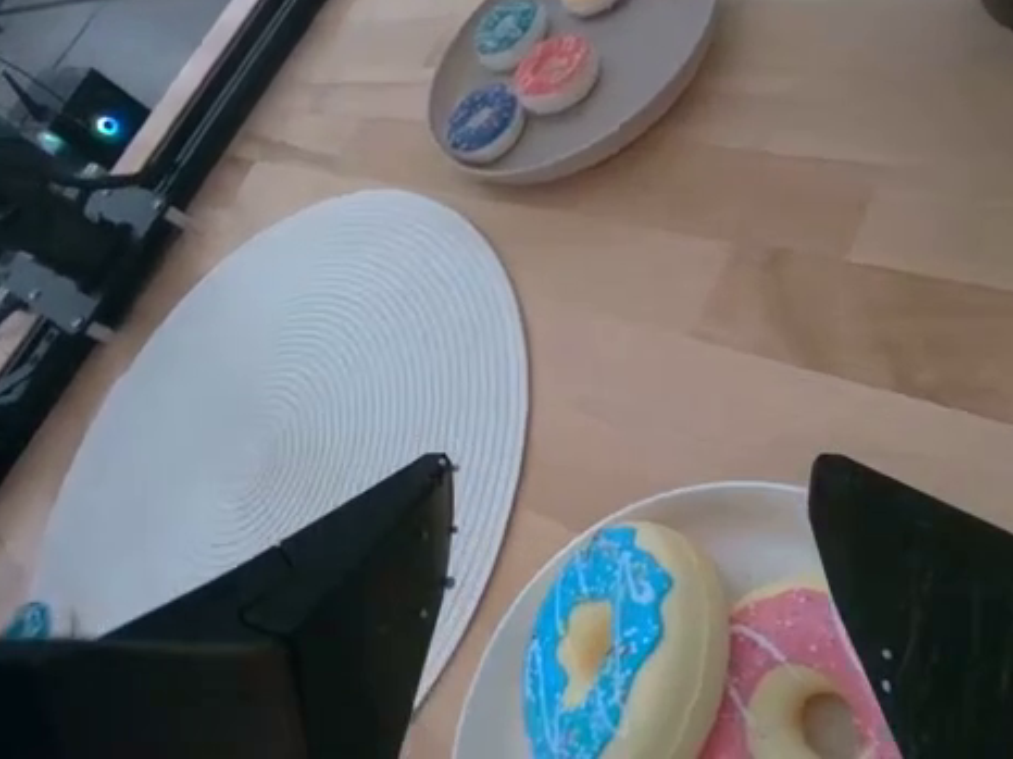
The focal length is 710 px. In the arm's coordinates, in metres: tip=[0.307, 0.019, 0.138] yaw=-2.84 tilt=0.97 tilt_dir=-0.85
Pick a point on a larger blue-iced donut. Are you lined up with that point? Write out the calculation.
Larger blue-iced donut: pixel (603, 616)
Where the gripper would land if it went straight down: (857, 619)
Error right in the picture ≈ -0.067 m
Error up in the picture ≈ 0.000 m
Picture right, in the arm's axes = (cos(yaw), sin(yaw)) = (cos(-2.84), sin(-2.84)) = (-0.955, -0.297)
Picture up, in the arm's axes = (-sin(yaw), cos(yaw)) = (0.297, -0.955)
Move = error right × picture right + error up × picture up = -0.067 × (-0.955, -0.297) + 0.000 × (0.297, -0.955) = (0.064, 0.020) m
New position = tip + move = (0.307, 0.019) + (0.064, 0.020) = (0.371, 0.039) m
Length of the move = √(0.064² + 0.020²) = 0.067 m
Lined up (within 0.02 m)? 0.067 ≥ 0.02, so no
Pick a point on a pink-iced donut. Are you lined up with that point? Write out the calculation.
Pink-iced donut: pixel (807, 694)
Where the gripper would land if it went straight down: (857, 619)
Error right in the picture ≈ -0.013 m
Error up in the picture ≈ -0.023 m
Picture right, in the arm's axes = (cos(yaw), sin(yaw)) = (cos(-2.84), sin(-2.84)) = (-0.955, -0.297)
Picture up, in the arm's axes = (-sin(yaw), cos(yaw)) = (0.297, -0.955)
Move = error right × picture right + error up × picture up = -0.013 × (-0.955, -0.297) + (-0.023) × (0.297, -0.955) = (0.006, 0.026) m
New position = tip + move = (0.307, 0.019) + (0.006, 0.026) = (0.313, 0.045) m
Length of the move = √(0.006² + 0.026²) = 0.027 m
Lined up (within 0.02 m)? 0.027 ≥ 0.02, so no
